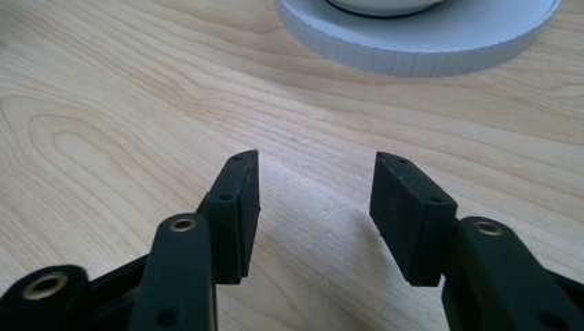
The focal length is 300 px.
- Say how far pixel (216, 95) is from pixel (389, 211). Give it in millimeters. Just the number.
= 110
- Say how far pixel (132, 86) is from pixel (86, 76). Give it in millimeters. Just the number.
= 34
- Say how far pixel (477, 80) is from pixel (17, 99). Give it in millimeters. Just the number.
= 249
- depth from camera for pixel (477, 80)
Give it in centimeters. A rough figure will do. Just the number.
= 15
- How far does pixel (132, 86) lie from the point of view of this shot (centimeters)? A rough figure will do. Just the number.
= 17
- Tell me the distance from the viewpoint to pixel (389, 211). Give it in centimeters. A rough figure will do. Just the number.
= 9
